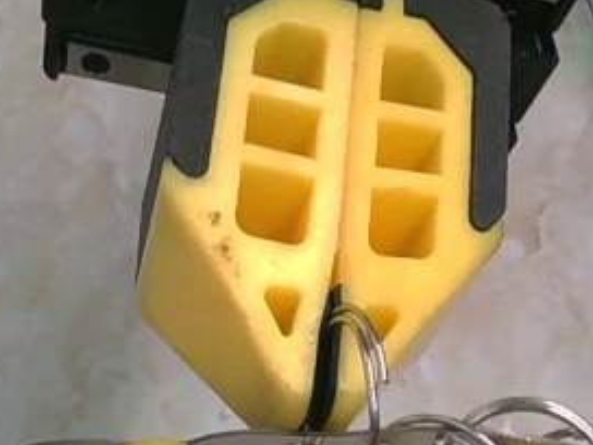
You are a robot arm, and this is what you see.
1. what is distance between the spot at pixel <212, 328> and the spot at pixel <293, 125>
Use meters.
0.031m
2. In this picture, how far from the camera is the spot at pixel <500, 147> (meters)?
0.130m
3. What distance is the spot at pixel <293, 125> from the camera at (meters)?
0.125m
